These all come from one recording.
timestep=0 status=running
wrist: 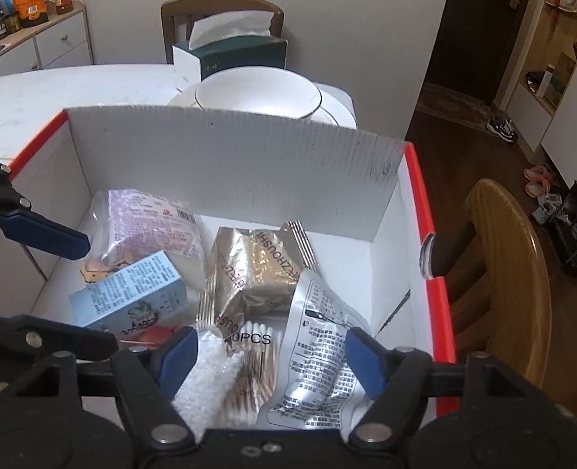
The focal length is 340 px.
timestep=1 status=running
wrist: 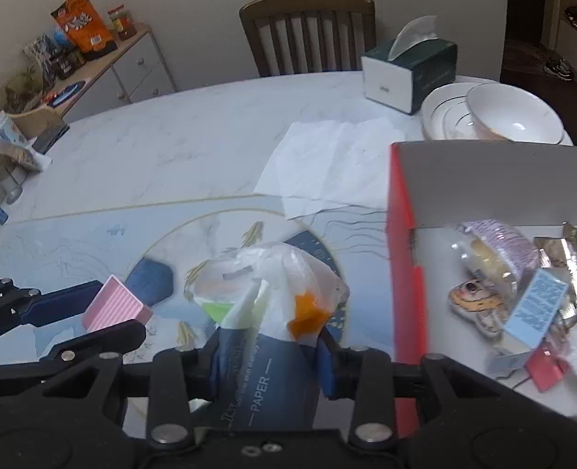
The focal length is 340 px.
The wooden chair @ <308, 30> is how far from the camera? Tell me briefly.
40.8 inches.
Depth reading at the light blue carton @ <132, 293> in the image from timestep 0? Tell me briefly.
7.1 inches, roughly.
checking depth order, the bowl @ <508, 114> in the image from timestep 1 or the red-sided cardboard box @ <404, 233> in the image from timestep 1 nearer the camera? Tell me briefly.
The red-sided cardboard box.
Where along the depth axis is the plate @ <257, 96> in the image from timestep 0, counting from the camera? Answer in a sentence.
It's 12.8 inches away.
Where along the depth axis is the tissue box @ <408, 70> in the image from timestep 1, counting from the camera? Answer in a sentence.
The camera is 15.4 inches from the tissue box @ <408, 70> in the image from timestep 1.
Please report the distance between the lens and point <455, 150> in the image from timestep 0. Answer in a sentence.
The depth is 75.5 inches.
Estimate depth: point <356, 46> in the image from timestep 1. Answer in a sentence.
Its depth is about 39.9 inches.
